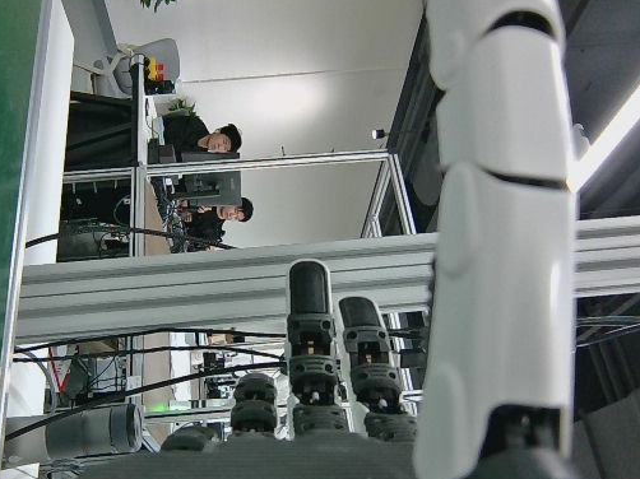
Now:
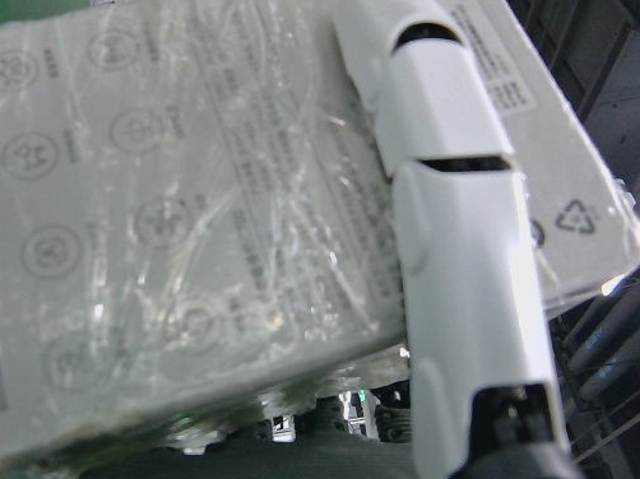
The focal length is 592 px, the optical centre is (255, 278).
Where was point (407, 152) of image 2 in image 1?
moved
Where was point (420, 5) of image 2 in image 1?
moved
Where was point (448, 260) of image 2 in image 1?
moved
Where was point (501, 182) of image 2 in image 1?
moved
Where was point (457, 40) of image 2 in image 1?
moved
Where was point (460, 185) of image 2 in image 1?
moved
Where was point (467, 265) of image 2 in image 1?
moved
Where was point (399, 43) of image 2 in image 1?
moved
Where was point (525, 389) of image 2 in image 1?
on the gripper
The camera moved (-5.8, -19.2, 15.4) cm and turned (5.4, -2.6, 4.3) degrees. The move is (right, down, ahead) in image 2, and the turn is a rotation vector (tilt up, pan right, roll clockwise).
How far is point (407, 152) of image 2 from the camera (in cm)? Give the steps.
Same point in image 1: it moved, so can't triangulate
Depth ≈ 12.3 cm
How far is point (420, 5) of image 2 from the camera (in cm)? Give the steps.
Same point in image 1: it moved, so can't triangulate
Depth ≈ 13.9 cm
